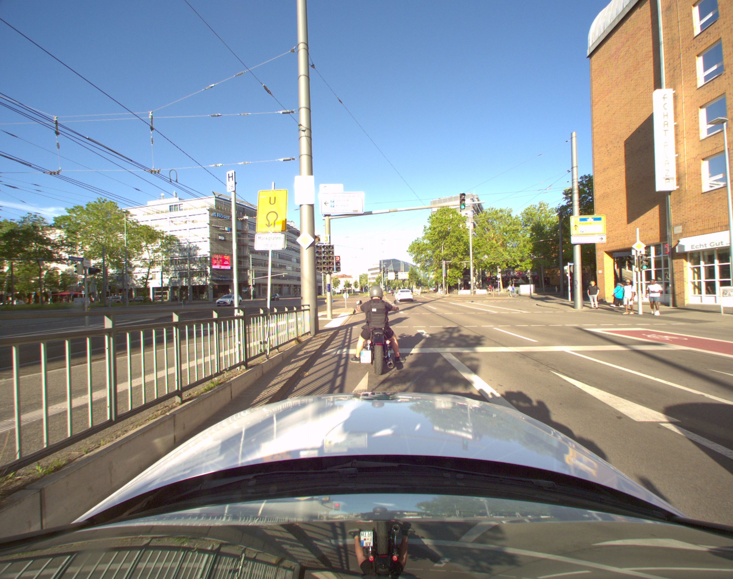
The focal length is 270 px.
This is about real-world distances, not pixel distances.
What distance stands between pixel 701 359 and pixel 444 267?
57.0 metres

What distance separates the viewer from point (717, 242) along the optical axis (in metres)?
13.6

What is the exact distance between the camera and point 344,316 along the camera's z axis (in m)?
15.4

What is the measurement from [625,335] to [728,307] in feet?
36.1

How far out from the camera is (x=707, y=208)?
14270 millimetres

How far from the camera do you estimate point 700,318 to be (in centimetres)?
1176

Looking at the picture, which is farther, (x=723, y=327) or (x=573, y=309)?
(x=573, y=309)

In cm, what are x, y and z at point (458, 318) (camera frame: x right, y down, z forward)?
(445, 153, 1401)

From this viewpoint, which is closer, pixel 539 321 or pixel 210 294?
pixel 539 321

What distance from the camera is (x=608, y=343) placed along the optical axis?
7.31 m

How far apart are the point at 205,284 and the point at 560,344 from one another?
72.9 metres

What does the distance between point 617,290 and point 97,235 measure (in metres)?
75.2

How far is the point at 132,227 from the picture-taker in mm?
54854

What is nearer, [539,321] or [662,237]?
[539,321]

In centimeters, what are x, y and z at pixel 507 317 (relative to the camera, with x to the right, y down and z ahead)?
(706, 151, 1429)

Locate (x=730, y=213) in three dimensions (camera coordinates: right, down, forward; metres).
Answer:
(17.47, -3.60, 13.35)

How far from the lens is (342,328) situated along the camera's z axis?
35.0 feet

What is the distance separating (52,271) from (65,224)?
1639 inches

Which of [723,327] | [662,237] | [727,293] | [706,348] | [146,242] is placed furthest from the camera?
[146,242]

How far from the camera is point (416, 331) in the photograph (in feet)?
31.9

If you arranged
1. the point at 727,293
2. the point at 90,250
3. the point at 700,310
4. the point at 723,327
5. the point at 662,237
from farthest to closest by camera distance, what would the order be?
the point at 90,250 → the point at 662,237 → the point at 700,310 → the point at 727,293 → the point at 723,327

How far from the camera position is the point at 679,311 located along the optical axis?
13750 millimetres

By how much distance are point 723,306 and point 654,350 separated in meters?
13.3
